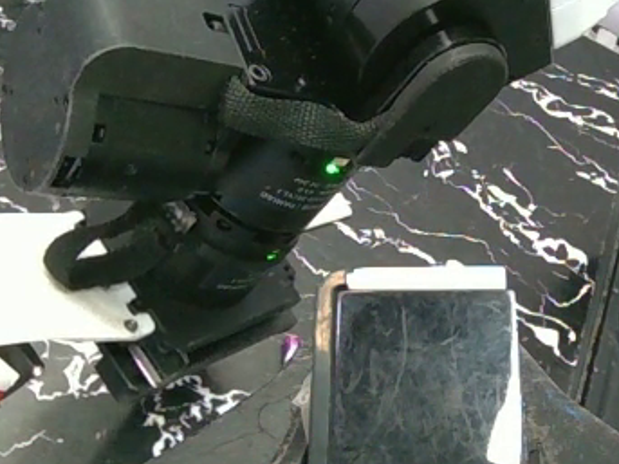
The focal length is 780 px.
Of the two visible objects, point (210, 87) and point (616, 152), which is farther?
point (616, 152)

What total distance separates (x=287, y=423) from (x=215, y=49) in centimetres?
16.0

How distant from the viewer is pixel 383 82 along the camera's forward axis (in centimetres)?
23.1

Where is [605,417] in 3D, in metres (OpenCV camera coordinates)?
(0.195, 0.123, 0.489)

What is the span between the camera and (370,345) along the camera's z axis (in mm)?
89

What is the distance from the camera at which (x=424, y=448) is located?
8.5 cm

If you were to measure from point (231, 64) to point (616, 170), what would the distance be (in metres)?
0.483

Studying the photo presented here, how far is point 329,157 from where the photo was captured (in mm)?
264

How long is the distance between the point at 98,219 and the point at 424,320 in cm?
25.4

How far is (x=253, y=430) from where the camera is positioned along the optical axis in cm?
9.4

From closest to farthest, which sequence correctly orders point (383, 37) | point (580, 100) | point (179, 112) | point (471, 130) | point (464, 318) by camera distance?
1. point (464, 318)
2. point (383, 37)
3. point (179, 112)
4. point (471, 130)
5. point (580, 100)

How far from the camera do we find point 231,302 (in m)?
0.336

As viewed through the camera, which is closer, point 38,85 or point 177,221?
point 38,85

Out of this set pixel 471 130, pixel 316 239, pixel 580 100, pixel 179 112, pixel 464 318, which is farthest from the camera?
pixel 580 100

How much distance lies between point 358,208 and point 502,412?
1.502ft

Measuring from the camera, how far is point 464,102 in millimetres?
234

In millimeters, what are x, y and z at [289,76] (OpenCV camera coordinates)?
(-5, -48, 246)

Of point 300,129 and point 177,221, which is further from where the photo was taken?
point 177,221

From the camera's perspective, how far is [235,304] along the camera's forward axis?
34.2cm

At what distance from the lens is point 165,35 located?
0.226 meters

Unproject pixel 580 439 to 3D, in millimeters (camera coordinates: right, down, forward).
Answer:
(31, 24, 85)

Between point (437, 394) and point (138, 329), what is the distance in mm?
241

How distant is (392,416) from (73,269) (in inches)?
9.23
